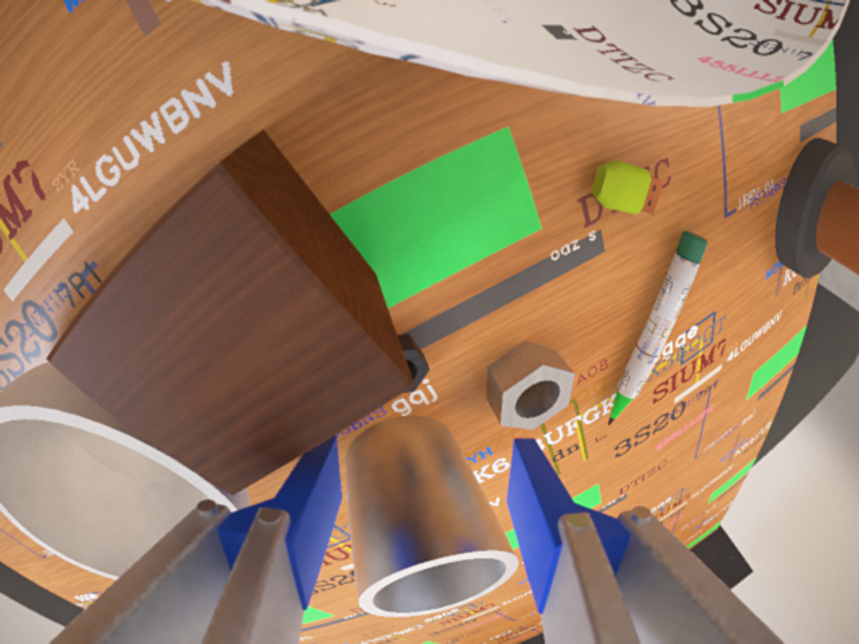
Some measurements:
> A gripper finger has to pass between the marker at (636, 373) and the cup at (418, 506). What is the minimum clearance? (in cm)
8.6
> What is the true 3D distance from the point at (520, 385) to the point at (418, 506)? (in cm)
5.9
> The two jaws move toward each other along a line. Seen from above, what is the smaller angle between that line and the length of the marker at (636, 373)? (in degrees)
81
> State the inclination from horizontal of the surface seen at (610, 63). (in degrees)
65
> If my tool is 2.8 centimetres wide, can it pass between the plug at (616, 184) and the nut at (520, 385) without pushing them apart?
yes
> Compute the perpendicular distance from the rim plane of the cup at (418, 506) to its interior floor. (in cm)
6.5
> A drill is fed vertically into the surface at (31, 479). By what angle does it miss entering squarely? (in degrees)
74
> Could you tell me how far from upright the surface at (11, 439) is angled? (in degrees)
16
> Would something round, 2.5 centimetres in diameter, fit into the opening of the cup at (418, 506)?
yes
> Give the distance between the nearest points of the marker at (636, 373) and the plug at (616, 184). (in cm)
2.7
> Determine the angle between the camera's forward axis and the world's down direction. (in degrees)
36
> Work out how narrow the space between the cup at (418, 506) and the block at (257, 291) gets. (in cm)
5.2
